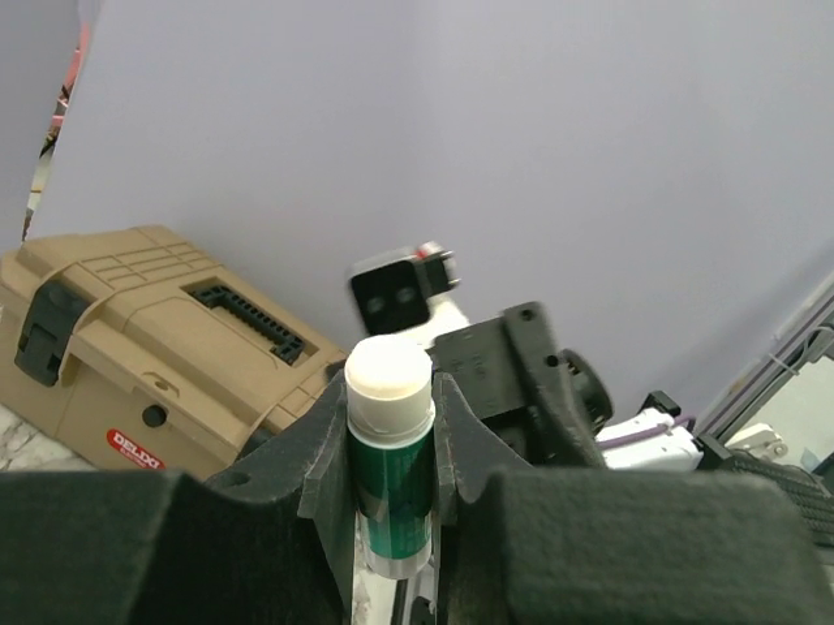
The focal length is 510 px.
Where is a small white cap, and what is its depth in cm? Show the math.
Location: (386, 367)
Edge pixels: (387, 335), (390, 445)
Span in pixels = √((390 - 387)² + (445 - 335)²) = 110 px
Actual span ≈ 2.3 cm
Depth = focal length × actual span / span in pixels = 510 × 2.3 / 110 = 10.7 cm
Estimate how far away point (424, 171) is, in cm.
69.3
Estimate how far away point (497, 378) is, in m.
0.25
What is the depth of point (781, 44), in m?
0.60
